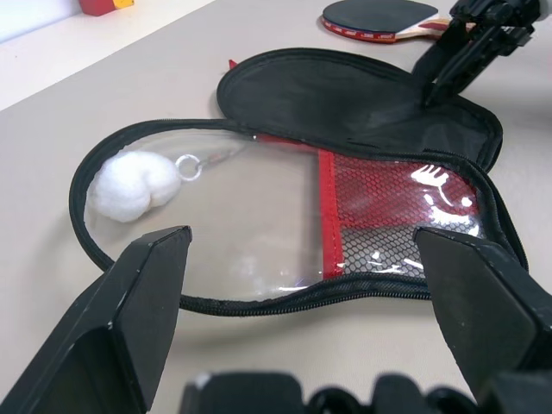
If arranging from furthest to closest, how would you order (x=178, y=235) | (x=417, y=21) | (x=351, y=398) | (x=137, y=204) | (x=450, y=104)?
(x=417, y=21) > (x=450, y=104) > (x=137, y=204) > (x=178, y=235) > (x=351, y=398)

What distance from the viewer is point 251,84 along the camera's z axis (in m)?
0.35

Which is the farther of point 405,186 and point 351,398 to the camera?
point 405,186

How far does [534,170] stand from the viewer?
0.28 metres

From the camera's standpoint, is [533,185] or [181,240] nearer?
[181,240]

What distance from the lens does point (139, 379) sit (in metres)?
0.07

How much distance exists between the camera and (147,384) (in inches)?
2.70

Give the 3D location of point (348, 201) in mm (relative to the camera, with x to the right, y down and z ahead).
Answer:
(45, -4, 219)

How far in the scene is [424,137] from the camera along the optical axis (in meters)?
0.29

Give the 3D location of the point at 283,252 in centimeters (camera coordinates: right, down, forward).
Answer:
(0.4, 2.8, 21.0)

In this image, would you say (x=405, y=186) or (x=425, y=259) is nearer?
(x=425, y=259)

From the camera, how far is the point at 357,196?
22.2 cm

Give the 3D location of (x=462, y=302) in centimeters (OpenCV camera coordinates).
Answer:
(4.3, 2.2, 7.9)

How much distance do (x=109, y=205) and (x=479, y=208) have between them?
22.7cm

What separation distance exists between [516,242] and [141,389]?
209 mm

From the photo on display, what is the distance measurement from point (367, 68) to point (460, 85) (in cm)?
10.3

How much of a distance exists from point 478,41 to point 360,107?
0.10 m

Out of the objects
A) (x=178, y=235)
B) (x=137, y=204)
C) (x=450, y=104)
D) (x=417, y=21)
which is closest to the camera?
(x=178, y=235)

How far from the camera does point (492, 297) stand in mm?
69

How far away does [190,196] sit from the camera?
0.24 m

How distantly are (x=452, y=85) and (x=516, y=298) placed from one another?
289 mm

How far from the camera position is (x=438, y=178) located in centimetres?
23.3

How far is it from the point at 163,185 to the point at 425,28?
42.4 cm
